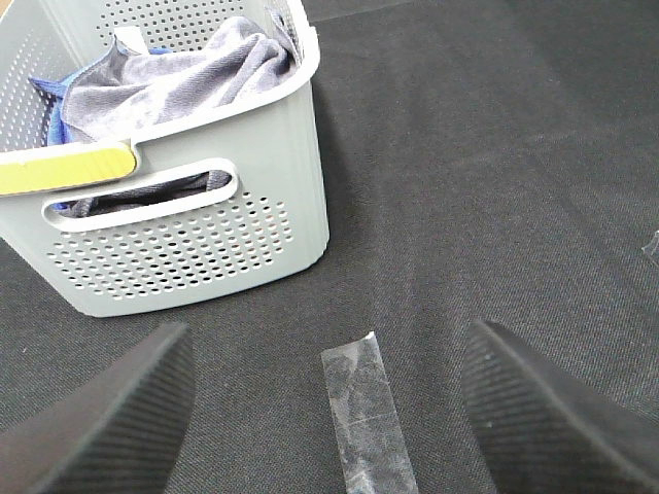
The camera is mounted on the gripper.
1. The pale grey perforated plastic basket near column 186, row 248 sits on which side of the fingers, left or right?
left
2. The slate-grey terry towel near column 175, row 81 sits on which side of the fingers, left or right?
left
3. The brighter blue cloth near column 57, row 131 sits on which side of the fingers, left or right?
left
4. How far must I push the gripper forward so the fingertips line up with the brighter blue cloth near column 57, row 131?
roughly 36.5 cm
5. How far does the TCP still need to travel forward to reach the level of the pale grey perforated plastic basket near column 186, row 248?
roughly 23.2 cm
